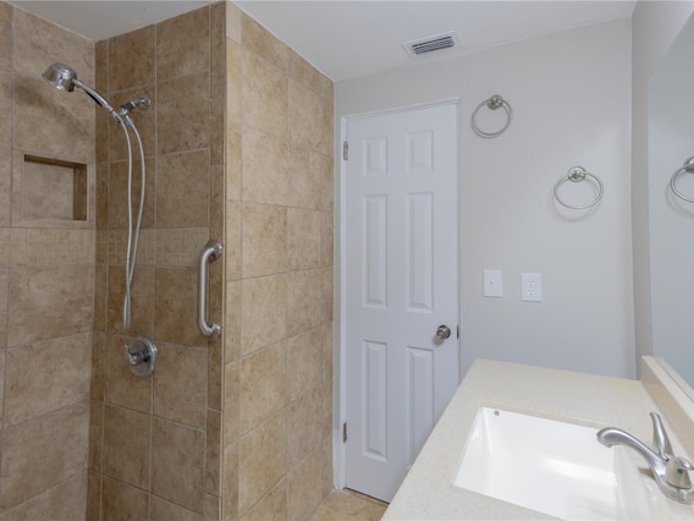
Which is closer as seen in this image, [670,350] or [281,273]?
[670,350]

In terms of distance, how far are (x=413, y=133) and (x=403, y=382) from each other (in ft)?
4.29

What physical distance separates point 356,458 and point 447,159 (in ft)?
5.57

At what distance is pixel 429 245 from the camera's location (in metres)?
1.90

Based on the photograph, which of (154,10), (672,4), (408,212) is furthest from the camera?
(408,212)

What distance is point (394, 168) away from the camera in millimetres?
1974

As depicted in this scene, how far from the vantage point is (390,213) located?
1987 mm

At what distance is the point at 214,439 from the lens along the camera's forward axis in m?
1.39

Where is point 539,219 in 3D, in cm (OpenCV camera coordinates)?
(86, -18, 165)

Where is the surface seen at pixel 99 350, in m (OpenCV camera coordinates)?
(-1.10, 0.40, 1.67)

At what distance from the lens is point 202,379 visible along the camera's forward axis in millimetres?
1425

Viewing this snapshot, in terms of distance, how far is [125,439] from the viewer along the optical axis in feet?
5.23

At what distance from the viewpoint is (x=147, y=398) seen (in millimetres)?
1548

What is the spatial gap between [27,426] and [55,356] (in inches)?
10.4

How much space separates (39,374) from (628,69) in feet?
8.75

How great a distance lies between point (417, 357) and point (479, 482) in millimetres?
975

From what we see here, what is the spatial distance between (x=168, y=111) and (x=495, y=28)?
1415 mm

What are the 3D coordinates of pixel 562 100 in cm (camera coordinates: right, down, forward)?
(94, -70, 161)

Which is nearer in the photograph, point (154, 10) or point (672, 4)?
point (672, 4)

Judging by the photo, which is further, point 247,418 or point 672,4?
point 247,418

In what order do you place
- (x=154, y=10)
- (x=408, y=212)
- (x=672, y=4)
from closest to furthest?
(x=672, y=4) → (x=154, y=10) → (x=408, y=212)

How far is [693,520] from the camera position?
68 centimetres

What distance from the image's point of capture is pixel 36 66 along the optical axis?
1.47m
